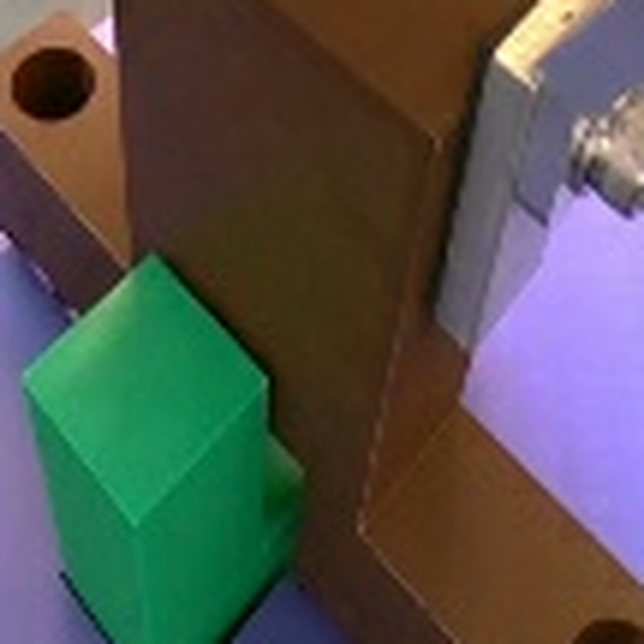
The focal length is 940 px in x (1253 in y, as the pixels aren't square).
- the surface at (629, 175) distance from viewpoint: 0.11 m
- camera range to the surface at (38, 438): 0.16 m
- the surface at (44, 569) z-depth: 0.20 m
- the surface at (277, 330) distance to camera: 0.16 m
